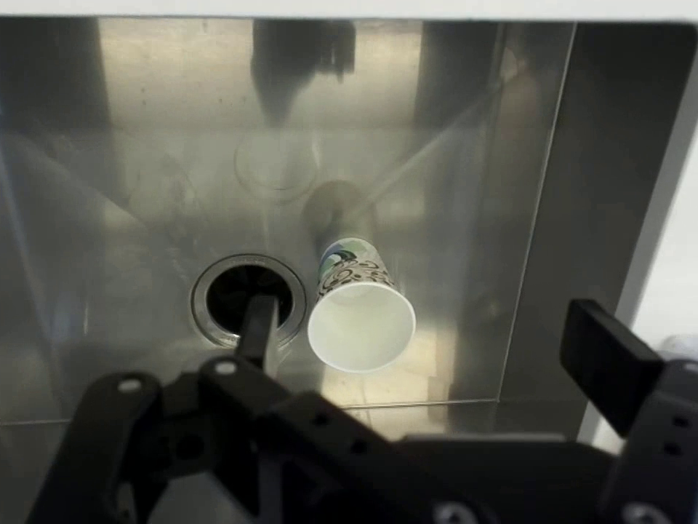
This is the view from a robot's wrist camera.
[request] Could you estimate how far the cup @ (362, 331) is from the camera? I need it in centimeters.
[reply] 45.1 cm
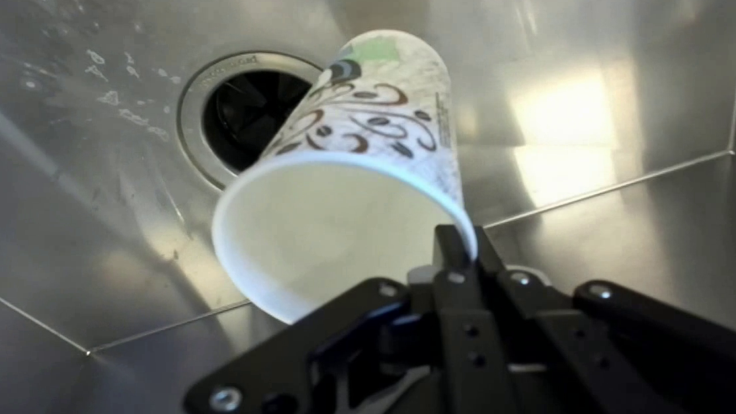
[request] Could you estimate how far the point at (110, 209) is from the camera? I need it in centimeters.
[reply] 35.0 cm
